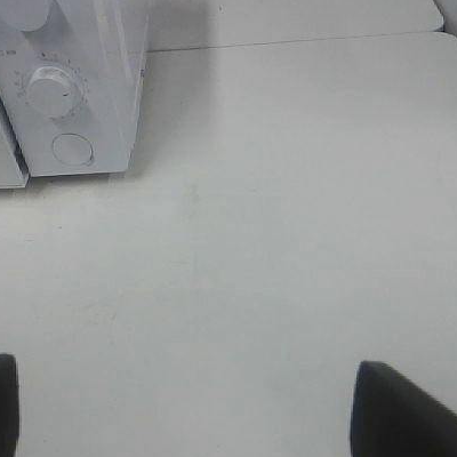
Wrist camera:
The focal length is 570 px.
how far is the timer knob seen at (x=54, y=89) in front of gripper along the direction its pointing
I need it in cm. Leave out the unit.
35.0
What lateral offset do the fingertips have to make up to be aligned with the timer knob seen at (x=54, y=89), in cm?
9.6 to the left
